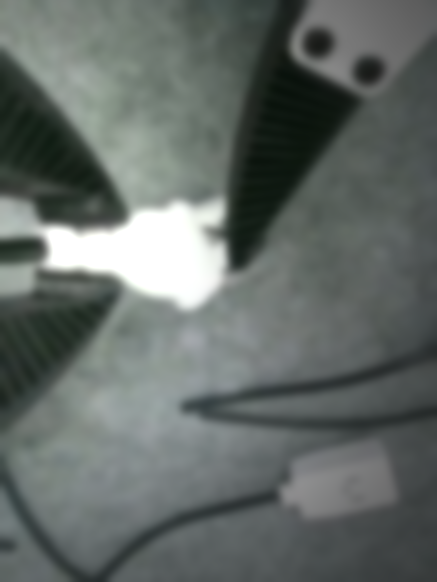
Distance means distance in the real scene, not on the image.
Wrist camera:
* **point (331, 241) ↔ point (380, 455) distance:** 108 millimeters.
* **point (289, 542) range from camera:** 317 millimeters.
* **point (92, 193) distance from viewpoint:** 119 millimeters.
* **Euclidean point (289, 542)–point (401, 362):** 119 millimeters.
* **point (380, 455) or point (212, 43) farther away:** Point (380, 455).
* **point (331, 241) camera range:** 268 millimeters.
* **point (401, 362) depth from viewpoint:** 285 millimeters.
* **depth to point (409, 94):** 252 millimeters.
